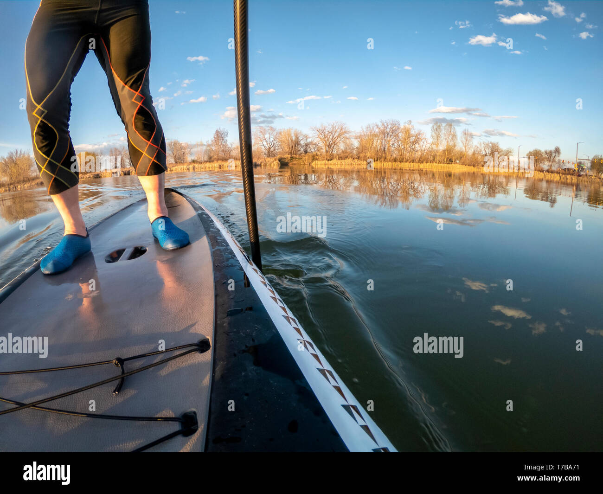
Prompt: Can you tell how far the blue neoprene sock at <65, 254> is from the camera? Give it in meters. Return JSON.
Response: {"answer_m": 1.301}

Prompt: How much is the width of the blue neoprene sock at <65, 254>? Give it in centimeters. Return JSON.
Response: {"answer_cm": 9.3}

